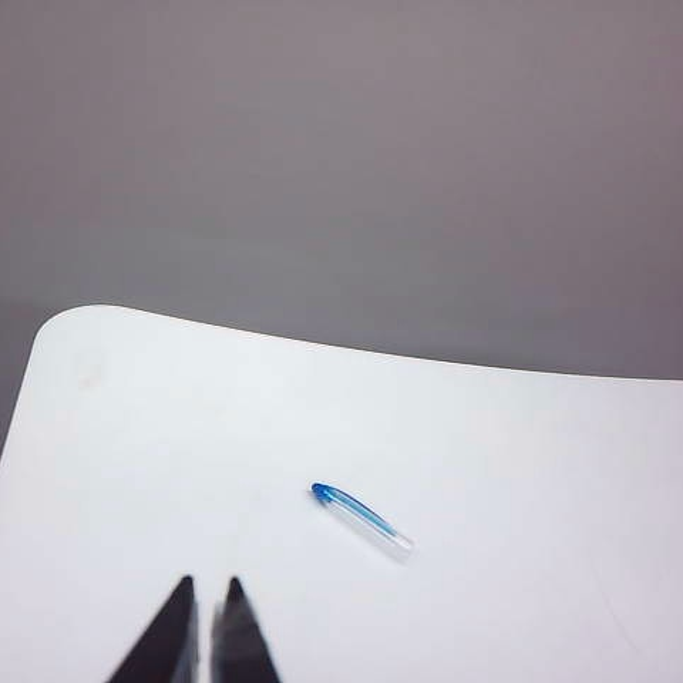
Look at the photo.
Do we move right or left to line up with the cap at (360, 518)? Right
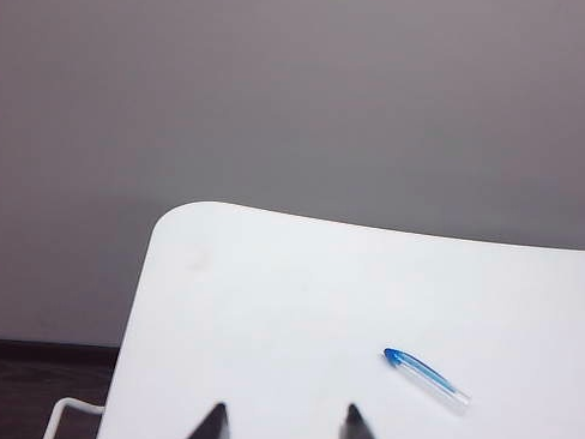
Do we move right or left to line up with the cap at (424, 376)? Right
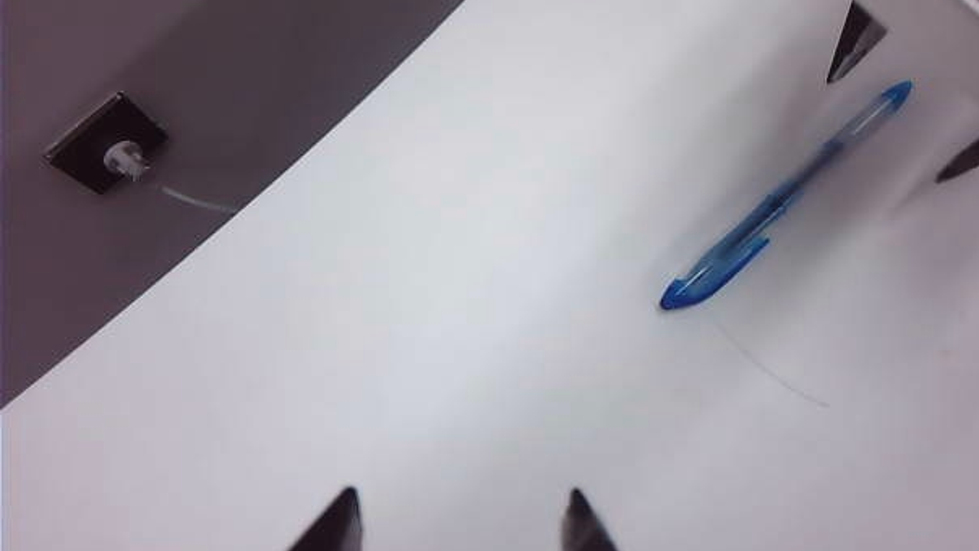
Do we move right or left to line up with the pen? Right
